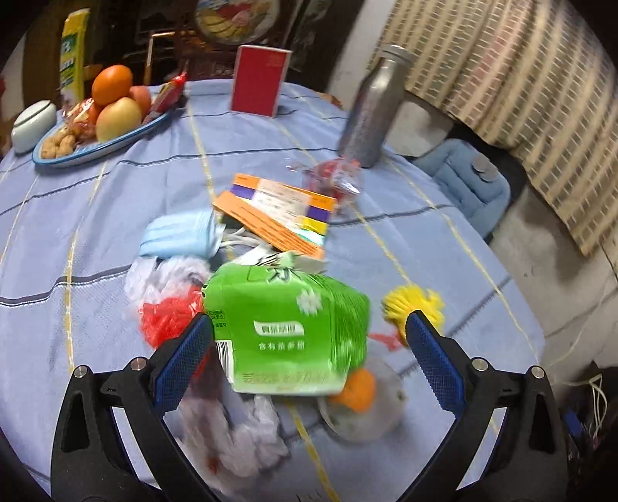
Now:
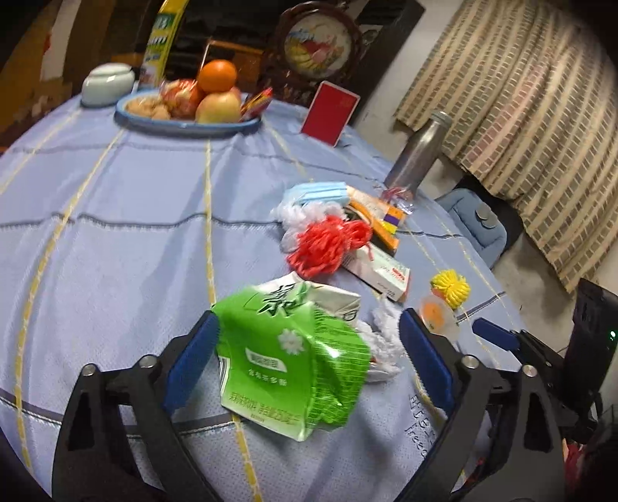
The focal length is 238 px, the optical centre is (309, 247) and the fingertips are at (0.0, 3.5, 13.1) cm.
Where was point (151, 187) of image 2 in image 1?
[40, 249]
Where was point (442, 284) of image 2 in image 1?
[397, 309]
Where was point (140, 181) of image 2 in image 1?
[34, 244]
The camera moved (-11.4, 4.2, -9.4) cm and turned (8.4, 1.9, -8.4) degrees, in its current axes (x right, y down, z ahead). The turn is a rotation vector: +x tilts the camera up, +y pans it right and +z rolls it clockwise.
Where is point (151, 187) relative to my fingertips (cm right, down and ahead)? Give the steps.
Match in image 1: (40, 249)
Lens distortion: too large to triangulate
Estimated depth ~ 20.8 cm
Right of the camera ~ -16.9 cm
Down from the camera ~ -6.5 cm
From the fingertips = (right, down, depth) - fingertips = (-16.9, -6.5, 20.8) - (0.0, 3.5, 13.1) = (-16.9, -10.0, 7.7) cm
Would closing now pinch that exact spot? no
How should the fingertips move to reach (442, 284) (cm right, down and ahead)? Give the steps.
Match in image 1: (397, 309)
Lens distortion: large, but it has little effect on this depth
Without the rotation = (397, 309) rotated by (-8.4, -1.9, 8.4) degrees = (380, 359)
Shift in y = 359 - 284 = 75 px
Pixels from centre = 359 - 247 = 112 px
Depth = (focal length * move down - pixels from centre * move ahead) / shift = (238 * 4.2 - 112 * (-9.4)) / 75 = (999.6 - (-1052.8)) / 75 = 2052.4 / 75 = 27.4 cm
Right of the camera ~ 17.4 cm
Down from the camera ~ 4.8 cm
From the fingertips = (right, down, depth) - fingertips = (17.4, 4.8, 27.4) - (0.0, 3.5, 13.1) = (17.4, 1.3, 14.3) cm
Would closing now pinch that exact spot? no
